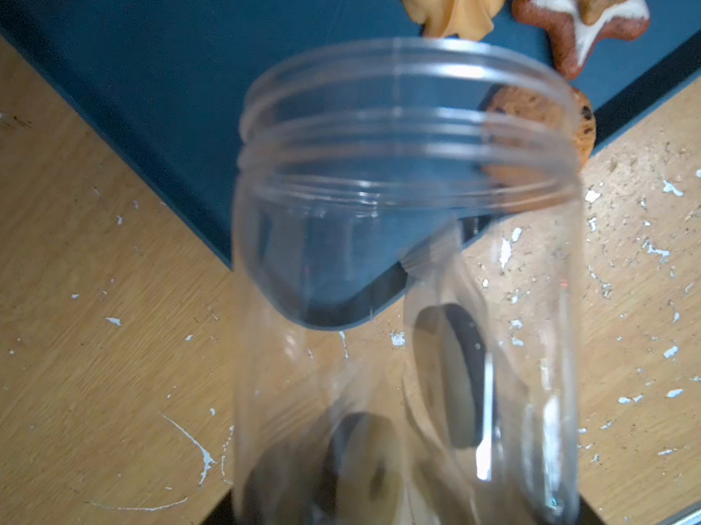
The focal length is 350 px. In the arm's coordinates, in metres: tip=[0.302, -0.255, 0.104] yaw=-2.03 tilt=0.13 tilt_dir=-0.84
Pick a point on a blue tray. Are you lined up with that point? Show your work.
Blue tray: pixel (149, 28)
Going straight down, the gripper lands at: (386, 301)
Offset right in the picture ≈ -0.089 m
Offset up in the picture ≈ 0.112 m
Picture right, in the arm's axes = (cos(yaw), sin(yaw)) = (cos(-2.03), sin(-2.03)) = (-0.443, -0.896)
Picture up, in the arm's axes = (-sin(yaw), cos(yaw)) = (0.896, -0.443)
Move = offset right × picture right + offset up × picture up = -0.089 × (-0.443, -0.896) + 0.112 × (0.896, -0.443) = (0.140, 0.030) m
Target = tip + move = (0.302, -0.255) + (0.140, 0.030) = (0.442, -0.225) m
Length of the move = √(0.140² + 0.030²) = 0.143 m
Lined up (within 0.02 m)? 0.143 ≥ 0.02, so no
